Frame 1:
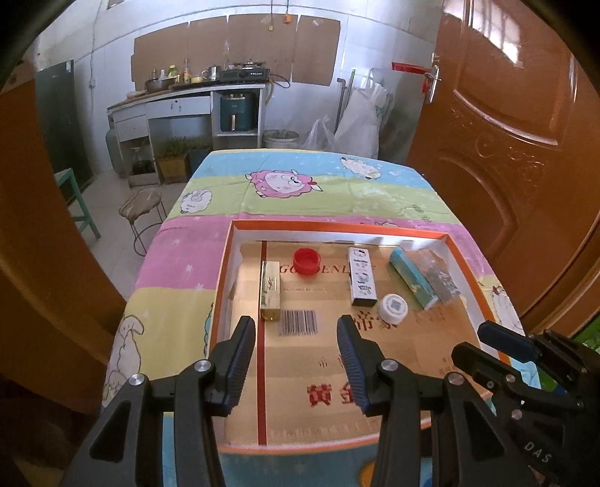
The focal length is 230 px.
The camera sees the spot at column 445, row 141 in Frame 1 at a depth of 64.9 centimeters.
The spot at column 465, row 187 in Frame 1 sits 59.3 centimeters from the camera.
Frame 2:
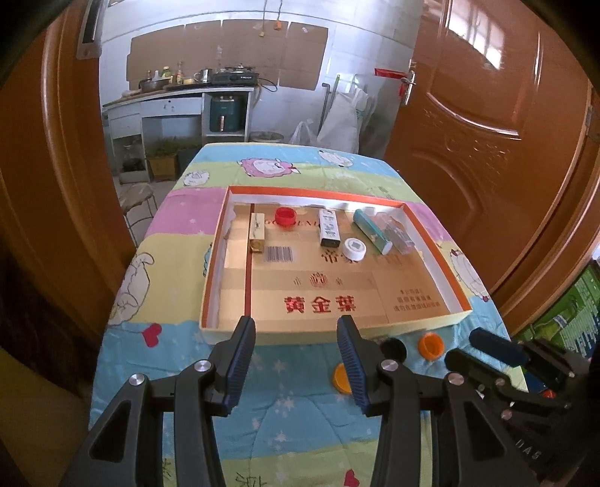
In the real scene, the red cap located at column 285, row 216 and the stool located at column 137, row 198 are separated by 105.9 centimeters, point to point.
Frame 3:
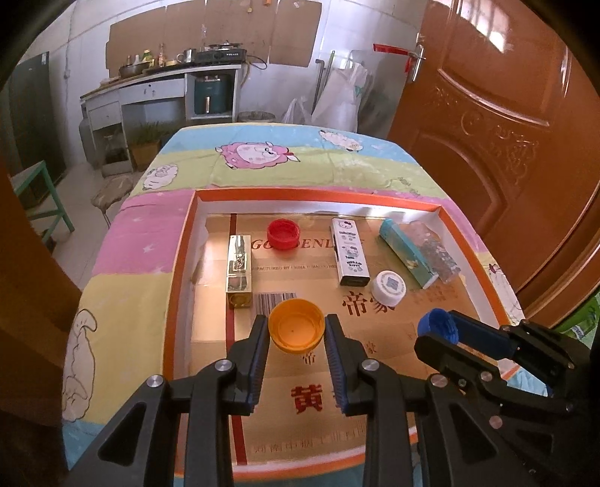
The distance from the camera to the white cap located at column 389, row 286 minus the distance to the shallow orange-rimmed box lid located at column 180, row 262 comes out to 2.8 centimeters.
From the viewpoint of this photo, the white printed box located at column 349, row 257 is 19.7 centimeters away.
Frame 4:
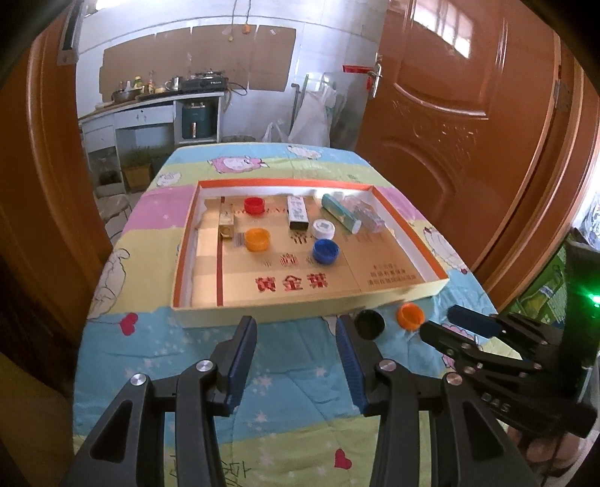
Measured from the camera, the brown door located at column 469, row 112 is 42.4 centimeters away.
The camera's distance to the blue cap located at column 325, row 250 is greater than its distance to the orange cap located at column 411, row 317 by 5.1 centimeters.
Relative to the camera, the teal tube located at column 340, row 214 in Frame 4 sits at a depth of 32.7 centimeters.
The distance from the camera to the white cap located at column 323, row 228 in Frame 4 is 29.3 centimeters.
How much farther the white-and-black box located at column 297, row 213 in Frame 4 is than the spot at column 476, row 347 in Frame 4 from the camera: 19.6 centimeters.
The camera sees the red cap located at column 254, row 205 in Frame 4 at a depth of 33.0 centimeters.
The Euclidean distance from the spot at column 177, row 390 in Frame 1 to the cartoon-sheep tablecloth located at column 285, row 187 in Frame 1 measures 36.3 centimeters.
